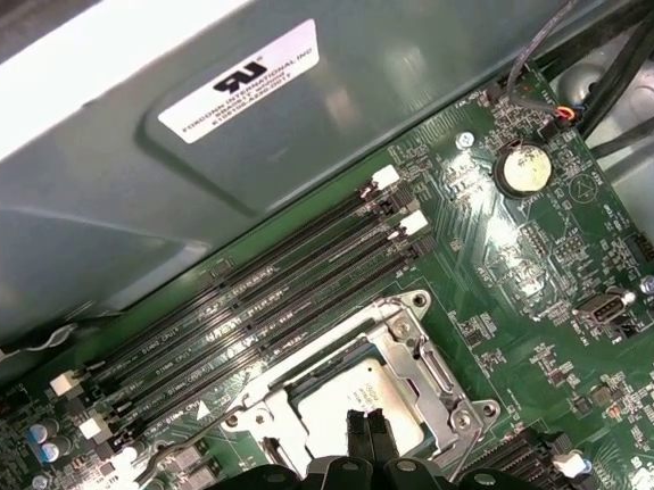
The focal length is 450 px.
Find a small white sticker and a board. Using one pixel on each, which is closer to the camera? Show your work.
Small white sticker: pixel (287, 57), depth ≈ 8.0 cm
Board: pixel (507, 273), depth ≈ 19.5 cm
Depths: 8.0 < 19.5
Closer to the camera: small white sticker
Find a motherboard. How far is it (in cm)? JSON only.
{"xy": [469, 287], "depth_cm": 19.5}
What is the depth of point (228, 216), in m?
0.155
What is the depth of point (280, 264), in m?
0.192
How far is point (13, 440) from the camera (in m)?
0.193
